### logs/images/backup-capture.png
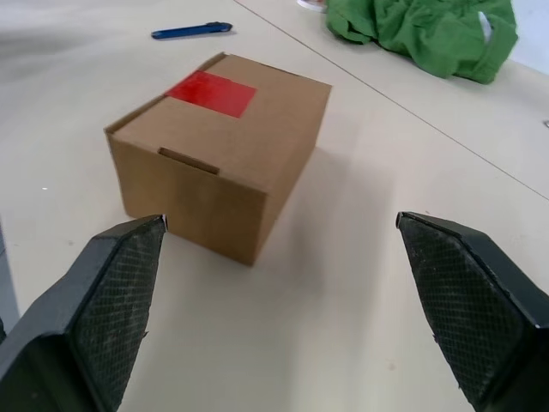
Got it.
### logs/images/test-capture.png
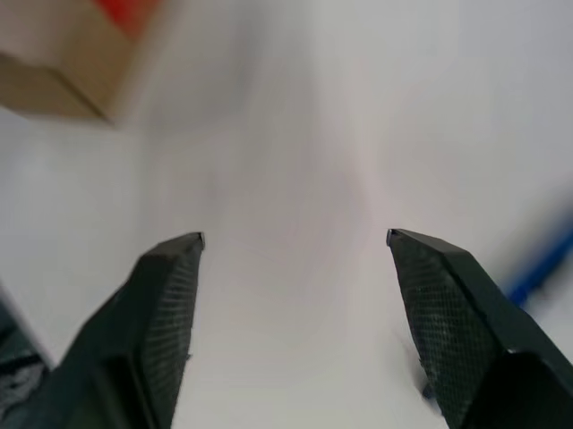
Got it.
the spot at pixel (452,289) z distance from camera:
67mm
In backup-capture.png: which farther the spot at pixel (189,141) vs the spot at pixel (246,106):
The spot at pixel (246,106)
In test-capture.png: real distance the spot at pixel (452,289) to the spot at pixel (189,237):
68mm
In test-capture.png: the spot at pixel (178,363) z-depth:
75mm
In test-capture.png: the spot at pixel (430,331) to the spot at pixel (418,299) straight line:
9mm
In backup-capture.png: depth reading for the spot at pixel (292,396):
152mm
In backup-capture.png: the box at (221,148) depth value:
174mm
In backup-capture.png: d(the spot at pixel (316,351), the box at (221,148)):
115mm
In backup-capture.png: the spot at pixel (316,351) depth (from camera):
169mm
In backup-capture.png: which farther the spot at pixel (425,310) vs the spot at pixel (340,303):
The spot at pixel (340,303)
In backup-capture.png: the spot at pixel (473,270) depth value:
67mm
